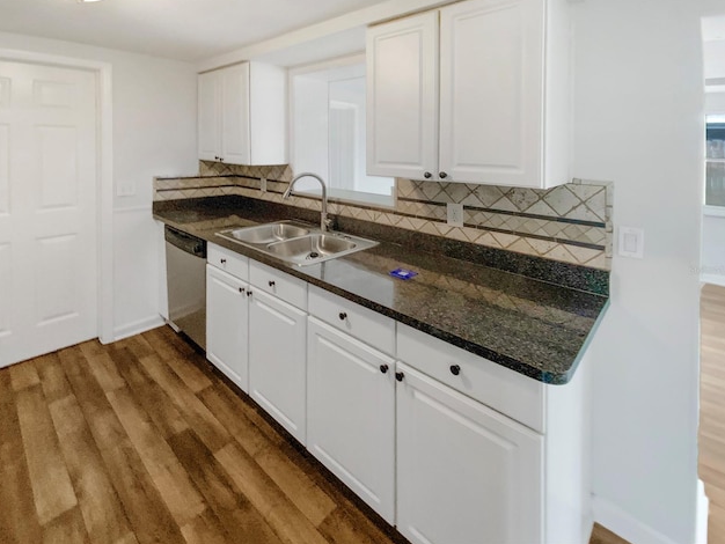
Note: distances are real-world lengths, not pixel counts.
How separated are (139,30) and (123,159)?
0.98 metres

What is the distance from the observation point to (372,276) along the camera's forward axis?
184 cm

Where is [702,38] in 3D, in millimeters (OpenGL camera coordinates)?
(1095, 751, -1380)

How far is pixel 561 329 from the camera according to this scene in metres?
1.34

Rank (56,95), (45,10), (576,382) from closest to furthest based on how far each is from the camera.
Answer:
(576,382), (45,10), (56,95)

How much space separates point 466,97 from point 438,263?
0.76 m

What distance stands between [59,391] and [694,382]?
322cm

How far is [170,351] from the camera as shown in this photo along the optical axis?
3175 mm

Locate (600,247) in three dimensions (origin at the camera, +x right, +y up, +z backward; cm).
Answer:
(91, 9, -163)

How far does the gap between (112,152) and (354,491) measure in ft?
9.33

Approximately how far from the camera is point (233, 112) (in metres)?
3.10

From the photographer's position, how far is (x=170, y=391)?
2.64 m

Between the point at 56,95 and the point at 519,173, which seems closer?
the point at 519,173

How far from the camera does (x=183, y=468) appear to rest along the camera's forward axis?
201 centimetres

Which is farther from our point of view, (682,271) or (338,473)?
(338,473)

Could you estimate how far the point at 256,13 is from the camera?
217cm

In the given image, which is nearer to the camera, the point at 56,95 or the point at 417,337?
the point at 417,337

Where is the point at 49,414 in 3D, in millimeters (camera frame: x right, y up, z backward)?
(-1741, -795, -2393)

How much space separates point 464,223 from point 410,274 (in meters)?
0.42

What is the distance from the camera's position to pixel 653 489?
1.61 metres

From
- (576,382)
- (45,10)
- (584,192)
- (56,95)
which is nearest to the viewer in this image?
(576,382)

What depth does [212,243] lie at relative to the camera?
8.58ft

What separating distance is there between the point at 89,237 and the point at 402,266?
2.52m
